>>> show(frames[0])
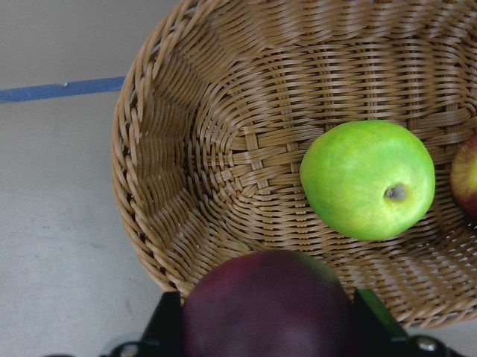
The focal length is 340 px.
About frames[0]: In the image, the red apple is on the right.
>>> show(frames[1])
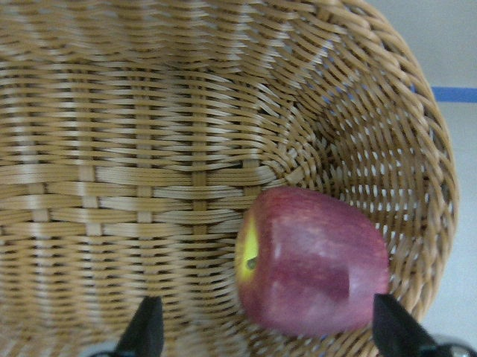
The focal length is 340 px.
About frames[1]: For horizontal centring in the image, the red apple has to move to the left.
